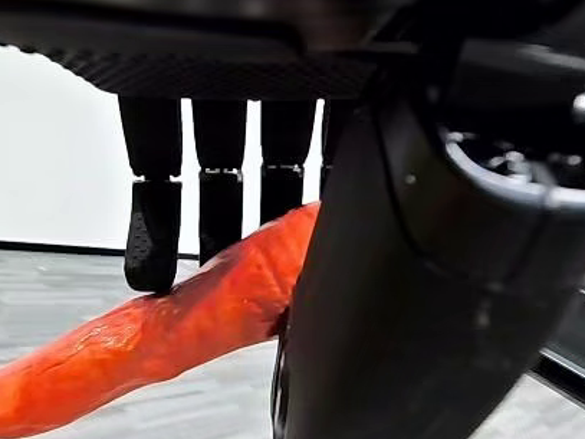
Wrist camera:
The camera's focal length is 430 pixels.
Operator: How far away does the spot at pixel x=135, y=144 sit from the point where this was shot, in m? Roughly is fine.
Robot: 0.14m
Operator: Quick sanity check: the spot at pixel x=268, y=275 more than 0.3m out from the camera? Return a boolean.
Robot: false
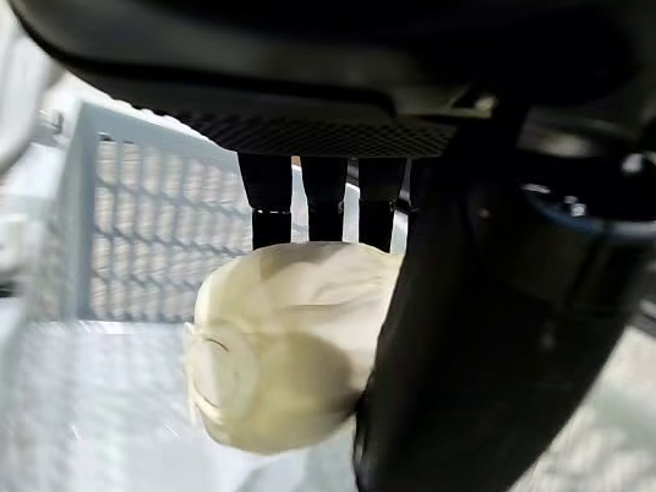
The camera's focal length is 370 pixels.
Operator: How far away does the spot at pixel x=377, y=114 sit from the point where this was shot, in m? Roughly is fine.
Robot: 0.06m
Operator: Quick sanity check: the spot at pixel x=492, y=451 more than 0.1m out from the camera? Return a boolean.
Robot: false
